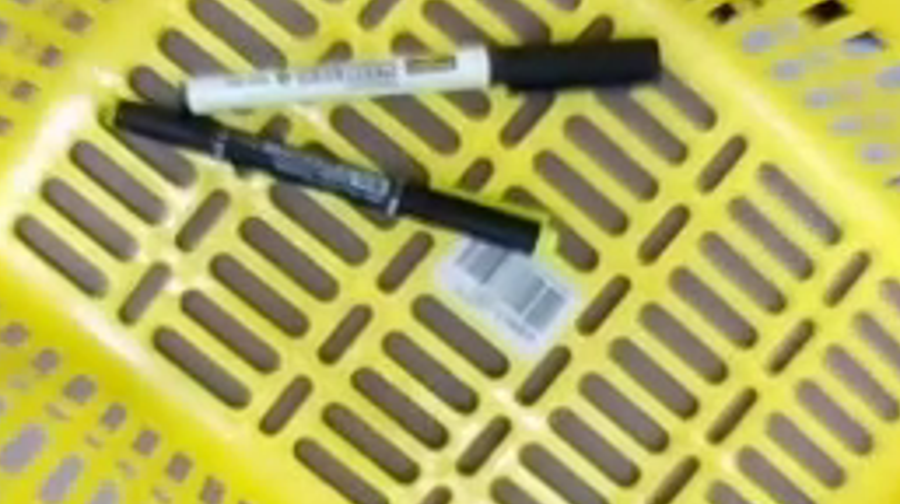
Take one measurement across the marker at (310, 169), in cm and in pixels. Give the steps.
Actual size ≈ 12.7 cm
Endpoints: (110, 109), (536, 238)
Apparent size = √((536 − 110)² + (238 − 109)²) = 445 px
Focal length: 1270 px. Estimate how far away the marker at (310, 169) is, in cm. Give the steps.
Distance = focal length × actual size / apparent size = 1270 × 12.7 / 445 = 36.2 cm
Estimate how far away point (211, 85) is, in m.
0.350
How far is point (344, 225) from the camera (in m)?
0.368
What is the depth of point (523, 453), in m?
0.381
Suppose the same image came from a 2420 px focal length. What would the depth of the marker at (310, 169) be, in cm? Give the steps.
Distance = focal length × actual size / apparent size = 2420 × 12.7 / 445 = 69.1 cm
